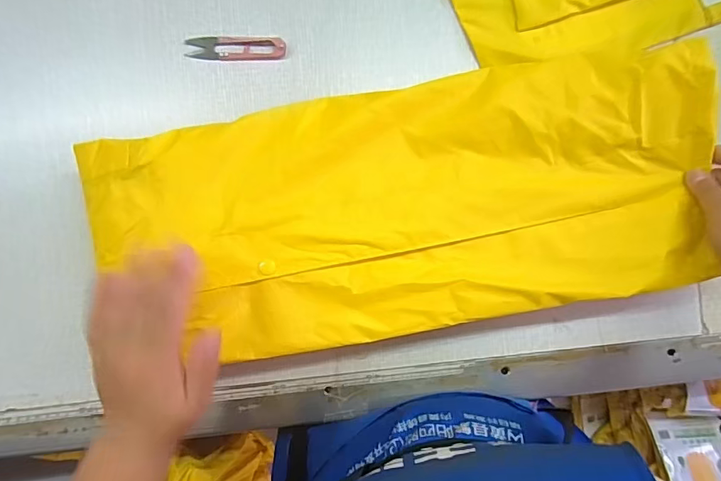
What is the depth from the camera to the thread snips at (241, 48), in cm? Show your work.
Opposite edges: (185, 44), (287, 44)
Physical size across the view ≈ 10.6 cm
Size in the image = 287 − 185 = 102 px
Focal length ≈ 450 px
Distance from the camera = focal length × physical size ÷ size in the image = 450 × 10.6 ÷ 102 = 46.8 cm
